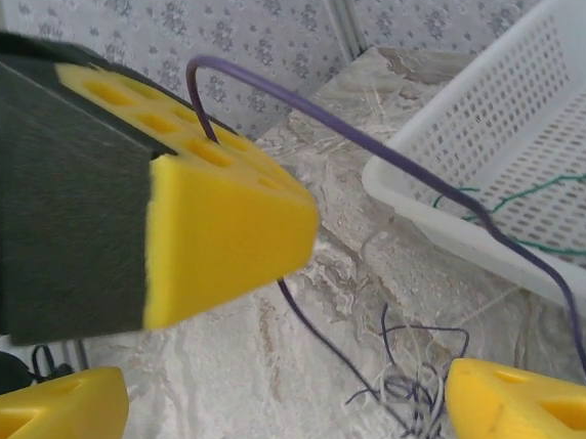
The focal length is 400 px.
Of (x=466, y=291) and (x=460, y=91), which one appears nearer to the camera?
(x=466, y=291)

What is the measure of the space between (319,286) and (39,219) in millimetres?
377

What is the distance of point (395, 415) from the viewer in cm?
31.1

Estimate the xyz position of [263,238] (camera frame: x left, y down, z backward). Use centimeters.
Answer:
(0.6, 0.4, -8.3)

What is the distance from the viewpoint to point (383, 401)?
0.323 metres

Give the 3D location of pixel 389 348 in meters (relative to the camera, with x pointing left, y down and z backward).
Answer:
(-0.085, 0.114, -0.352)

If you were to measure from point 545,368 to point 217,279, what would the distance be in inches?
12.11

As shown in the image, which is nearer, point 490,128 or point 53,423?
point 53,423

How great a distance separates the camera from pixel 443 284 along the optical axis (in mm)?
374

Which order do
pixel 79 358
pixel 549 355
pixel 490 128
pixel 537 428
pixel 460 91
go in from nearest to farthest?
1. pixel 537 428
2. pixel 549 355
3. pixel 460 91
4. pixel 490 128
5. pixel 79 358

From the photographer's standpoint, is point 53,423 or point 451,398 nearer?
point 53,423

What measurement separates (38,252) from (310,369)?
1.085 ft

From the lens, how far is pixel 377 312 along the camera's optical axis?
0.381 metres

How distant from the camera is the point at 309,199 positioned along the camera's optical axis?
0.305ft

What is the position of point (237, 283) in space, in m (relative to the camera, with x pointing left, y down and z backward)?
(0.012, 0.013, -0.083)

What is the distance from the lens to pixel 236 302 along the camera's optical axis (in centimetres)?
46.8

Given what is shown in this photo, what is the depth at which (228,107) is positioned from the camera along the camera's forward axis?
74.4 cm

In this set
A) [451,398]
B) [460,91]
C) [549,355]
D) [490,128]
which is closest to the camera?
[451,398]

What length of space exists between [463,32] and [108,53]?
0.546 meters

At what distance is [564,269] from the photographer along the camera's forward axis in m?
0.230

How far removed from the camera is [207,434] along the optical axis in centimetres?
36.6

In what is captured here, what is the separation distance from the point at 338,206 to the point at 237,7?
41.6cm

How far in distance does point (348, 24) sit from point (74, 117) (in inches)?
32.77
